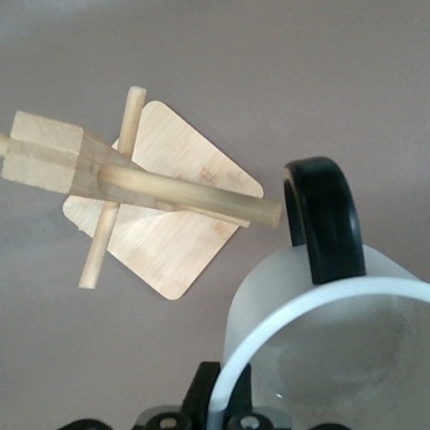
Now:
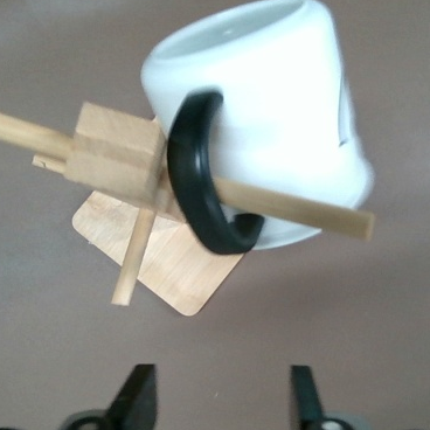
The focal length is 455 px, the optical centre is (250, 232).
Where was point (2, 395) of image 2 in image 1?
out of view
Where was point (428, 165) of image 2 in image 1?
[409, 157]
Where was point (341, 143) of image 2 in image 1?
moved
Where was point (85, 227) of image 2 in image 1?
[75, 214]
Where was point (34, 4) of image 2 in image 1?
[28, 0]
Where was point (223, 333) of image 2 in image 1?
[206, 317]
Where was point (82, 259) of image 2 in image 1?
[73, 245]
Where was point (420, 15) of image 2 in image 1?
[404, 9]
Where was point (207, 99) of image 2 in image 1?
moved
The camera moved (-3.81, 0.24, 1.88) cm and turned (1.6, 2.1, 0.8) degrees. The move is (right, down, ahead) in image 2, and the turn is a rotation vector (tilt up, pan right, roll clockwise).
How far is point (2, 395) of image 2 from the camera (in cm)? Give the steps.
Match in image 1: out of view, so can't triangulate
Depth by eye ≈ 45.7 cm
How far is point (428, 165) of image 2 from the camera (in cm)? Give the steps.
Match in image 1: (409, 157)
Lens distortion: small
With the camera's turn undone = (409, 157) rotated by (-1.6, -2.1, -0.8) degrees = (389, 169)
Parallax in x = 389 − 428 = -39 px
Pixels from centre = 389 − 250 = 139 px
Depth = (focal length × move right − pixels from centre × move ahead) ÷ parallax = (455 × (-3.81) − 139 × 1.88) ÷ (-39) = (-1733.55 − 261.32) ÷ (-39) = -1994.87 ÷ (-39) = 51.2 cm
